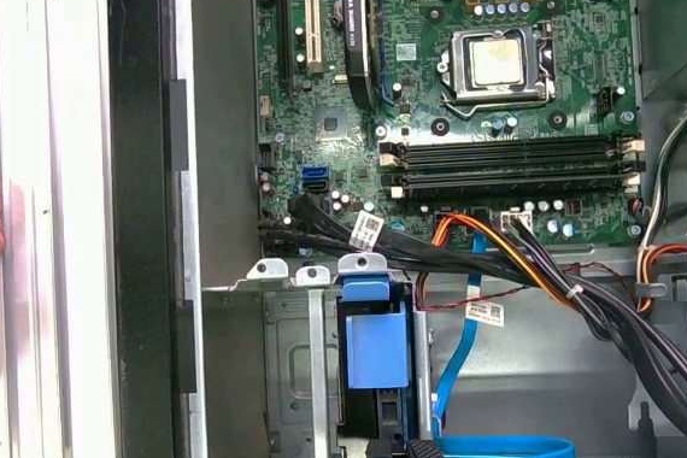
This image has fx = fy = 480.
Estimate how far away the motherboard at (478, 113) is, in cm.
31.0
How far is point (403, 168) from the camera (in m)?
0.30
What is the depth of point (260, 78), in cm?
31.9
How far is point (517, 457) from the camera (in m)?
0.16
